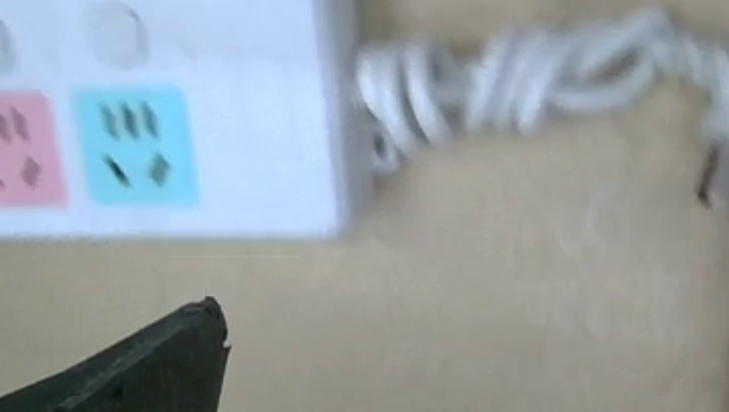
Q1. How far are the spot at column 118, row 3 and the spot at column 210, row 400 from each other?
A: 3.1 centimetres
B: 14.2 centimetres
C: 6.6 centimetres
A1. B

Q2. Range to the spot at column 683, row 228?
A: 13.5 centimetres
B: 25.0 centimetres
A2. B

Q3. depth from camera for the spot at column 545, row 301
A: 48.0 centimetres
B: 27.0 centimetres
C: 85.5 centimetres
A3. B

